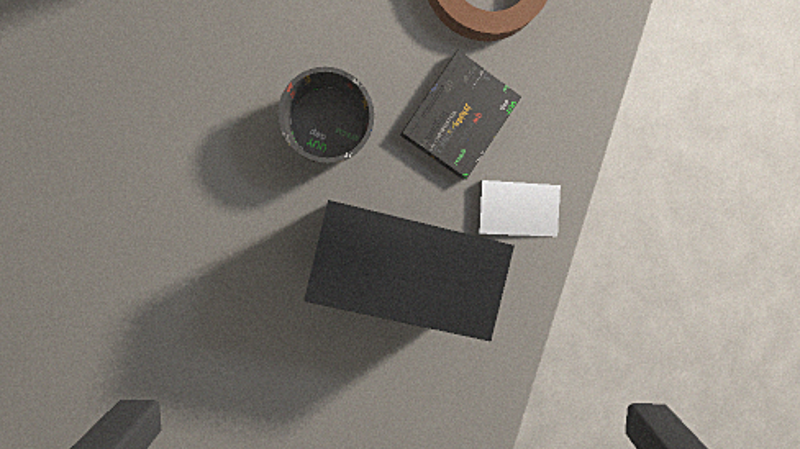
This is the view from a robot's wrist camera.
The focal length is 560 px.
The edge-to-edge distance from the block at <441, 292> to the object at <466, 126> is 1.9 inches.
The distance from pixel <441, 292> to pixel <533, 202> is 6.7 inches.
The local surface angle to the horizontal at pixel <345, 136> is 0 degrees.
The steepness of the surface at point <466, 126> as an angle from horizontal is 0 degrees.
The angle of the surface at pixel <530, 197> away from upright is 82 degrees.
